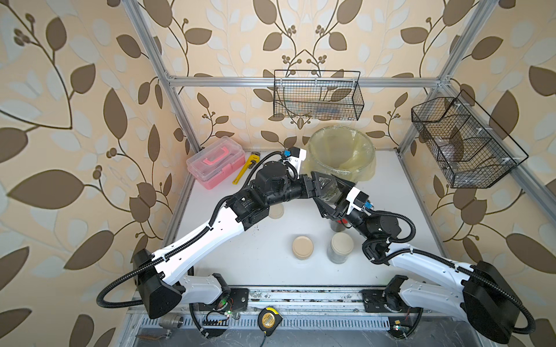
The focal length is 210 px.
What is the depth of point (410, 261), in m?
0.531
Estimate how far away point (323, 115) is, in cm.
87.8
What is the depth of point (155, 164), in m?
0.891
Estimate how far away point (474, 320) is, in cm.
43.6
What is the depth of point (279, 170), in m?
0.494
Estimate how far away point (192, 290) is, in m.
0.517
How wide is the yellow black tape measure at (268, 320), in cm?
7.2
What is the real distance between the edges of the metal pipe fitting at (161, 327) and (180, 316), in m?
0.063
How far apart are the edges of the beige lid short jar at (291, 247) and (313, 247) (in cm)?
8.2
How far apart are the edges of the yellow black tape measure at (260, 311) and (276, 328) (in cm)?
7.2
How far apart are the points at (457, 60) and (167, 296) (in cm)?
120.7
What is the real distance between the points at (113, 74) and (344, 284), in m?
1.070
